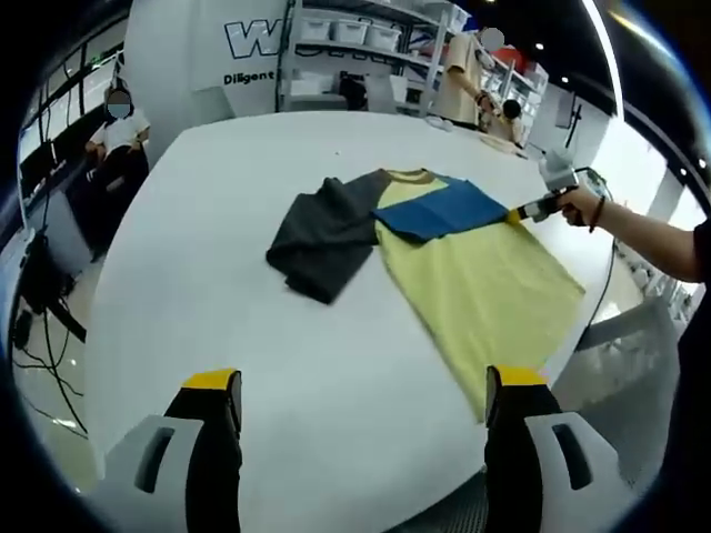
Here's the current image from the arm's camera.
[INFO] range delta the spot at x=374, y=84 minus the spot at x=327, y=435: 139.9 cm
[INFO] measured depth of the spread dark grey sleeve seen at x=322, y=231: 29.6 cm
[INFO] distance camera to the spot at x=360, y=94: 167.7 cm
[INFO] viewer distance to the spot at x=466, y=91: 108.0 cm
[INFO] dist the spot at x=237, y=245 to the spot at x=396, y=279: 19.7 cm
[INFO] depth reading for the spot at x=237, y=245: 26.4 cm
